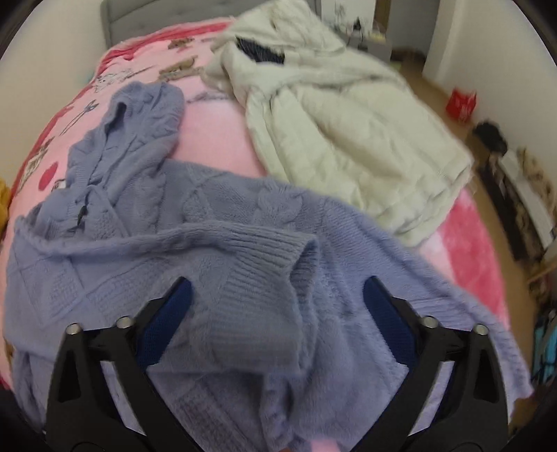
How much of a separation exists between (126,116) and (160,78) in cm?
28.0

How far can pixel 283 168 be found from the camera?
8.11 inches

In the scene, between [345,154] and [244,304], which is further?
[345,154]

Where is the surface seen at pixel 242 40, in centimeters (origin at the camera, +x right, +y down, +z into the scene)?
(-6.8, -34.1, 29.4)

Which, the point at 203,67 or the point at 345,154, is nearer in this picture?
the point at 345,154

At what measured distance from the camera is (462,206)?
0.231 m

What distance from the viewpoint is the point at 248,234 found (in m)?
0.139

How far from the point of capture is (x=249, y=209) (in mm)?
165

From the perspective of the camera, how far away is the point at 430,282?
13.2 cm

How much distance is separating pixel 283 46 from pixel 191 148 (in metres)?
0.270

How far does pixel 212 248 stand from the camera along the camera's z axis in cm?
14.9

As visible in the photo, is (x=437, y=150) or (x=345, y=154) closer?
(x=345, y=154)

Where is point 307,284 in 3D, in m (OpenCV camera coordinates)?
(0.017, 0.038, 0.125)

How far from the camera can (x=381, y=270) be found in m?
0.136

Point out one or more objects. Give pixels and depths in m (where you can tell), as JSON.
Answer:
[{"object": "cream quilted jacket", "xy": [348, 132], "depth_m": 0.209}, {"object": "red box", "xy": [461, 103]}]

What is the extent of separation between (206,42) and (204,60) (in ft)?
1.039

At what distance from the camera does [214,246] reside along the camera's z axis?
14.8 centimetres

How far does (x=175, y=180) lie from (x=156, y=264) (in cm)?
9.4
